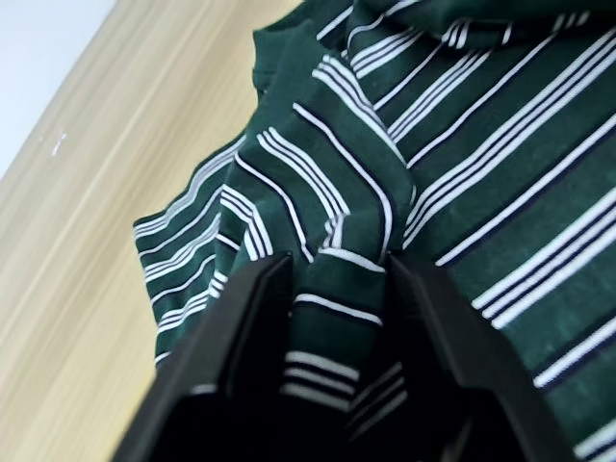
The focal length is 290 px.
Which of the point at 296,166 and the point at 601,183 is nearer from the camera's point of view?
the point at 601,183

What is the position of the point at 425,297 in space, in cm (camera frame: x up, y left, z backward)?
(-1.1, -2.5, -6.5)

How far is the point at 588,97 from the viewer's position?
0.088 metres

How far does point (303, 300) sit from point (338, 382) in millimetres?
22

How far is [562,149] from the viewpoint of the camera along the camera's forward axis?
8.8 centimetres

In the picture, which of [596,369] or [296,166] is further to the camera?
[296,166]

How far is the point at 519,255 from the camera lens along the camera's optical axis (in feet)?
0.280

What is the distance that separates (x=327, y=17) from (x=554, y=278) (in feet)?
0.532

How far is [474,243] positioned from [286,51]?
0.437 feet

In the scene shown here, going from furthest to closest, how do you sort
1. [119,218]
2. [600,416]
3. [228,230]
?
1. [119,218]
2. [228,230]
3. [600,416]

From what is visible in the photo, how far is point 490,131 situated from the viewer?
3.93 inches

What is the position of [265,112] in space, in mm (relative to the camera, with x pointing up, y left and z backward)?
(67, 25, -144)

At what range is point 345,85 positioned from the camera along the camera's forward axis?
0.132 metres

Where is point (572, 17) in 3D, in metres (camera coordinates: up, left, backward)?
(0.077, -0.086, -0.095)

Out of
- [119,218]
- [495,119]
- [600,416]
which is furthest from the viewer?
[119,218]

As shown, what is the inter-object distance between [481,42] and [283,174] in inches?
3.63

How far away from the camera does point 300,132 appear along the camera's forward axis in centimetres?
13.1

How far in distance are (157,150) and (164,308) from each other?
0.482ft

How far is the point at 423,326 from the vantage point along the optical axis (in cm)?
6.2

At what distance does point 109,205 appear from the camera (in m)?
0.249

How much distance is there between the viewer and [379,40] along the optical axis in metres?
0.132

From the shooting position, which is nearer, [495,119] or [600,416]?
[600,416]

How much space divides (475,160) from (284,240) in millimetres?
74
